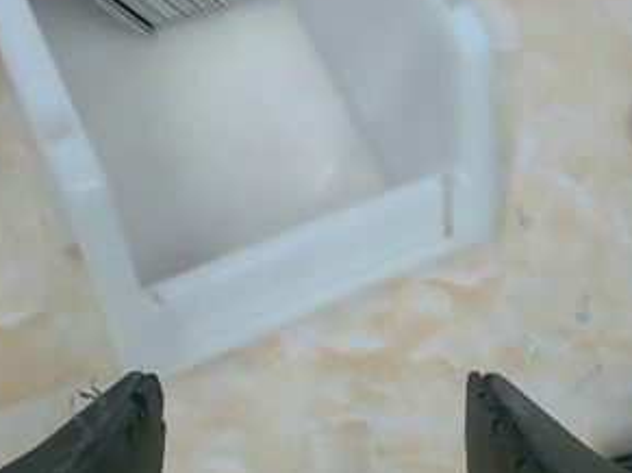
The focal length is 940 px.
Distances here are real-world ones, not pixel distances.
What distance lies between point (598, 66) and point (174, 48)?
15.9 cm

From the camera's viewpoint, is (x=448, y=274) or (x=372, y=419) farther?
(x=448, y=274)

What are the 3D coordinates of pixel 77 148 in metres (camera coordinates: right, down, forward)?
(-0.054, -0.020, 0.214)

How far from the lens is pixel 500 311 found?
315 mm

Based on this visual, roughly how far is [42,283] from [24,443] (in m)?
0.049

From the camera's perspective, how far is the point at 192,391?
0.283 meters

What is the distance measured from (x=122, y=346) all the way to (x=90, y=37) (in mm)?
120

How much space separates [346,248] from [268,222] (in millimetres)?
48

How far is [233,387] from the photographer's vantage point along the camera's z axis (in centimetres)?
28.6

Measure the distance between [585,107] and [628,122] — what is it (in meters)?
0.018

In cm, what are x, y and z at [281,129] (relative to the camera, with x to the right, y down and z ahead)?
(-1.2, -3.6, 31.9)

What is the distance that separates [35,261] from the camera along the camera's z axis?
28.6cm

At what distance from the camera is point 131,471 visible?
12.2 centimetres

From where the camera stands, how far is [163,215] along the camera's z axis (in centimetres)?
29.9

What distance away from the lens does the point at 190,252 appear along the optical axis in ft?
0.976

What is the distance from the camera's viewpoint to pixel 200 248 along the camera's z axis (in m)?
0.299

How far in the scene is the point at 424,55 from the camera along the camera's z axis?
10.44 inches

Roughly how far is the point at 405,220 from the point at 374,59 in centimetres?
5.5

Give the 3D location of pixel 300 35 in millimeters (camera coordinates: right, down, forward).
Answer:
(-6, -69, 330)
